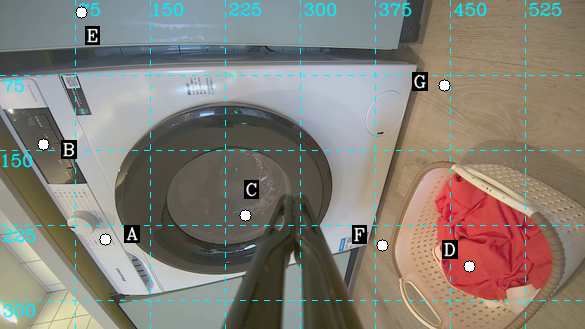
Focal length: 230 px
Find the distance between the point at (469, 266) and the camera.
0.394 metres.
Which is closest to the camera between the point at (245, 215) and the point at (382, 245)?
The point at (245, 215).
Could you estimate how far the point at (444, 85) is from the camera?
0.491 metres.
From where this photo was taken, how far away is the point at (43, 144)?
0.405 metres.
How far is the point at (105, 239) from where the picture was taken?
0.522 metres.
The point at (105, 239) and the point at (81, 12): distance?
0.470 metres.
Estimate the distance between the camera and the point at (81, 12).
0.339 metres.
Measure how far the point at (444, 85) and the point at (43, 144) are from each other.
0.820 metres.
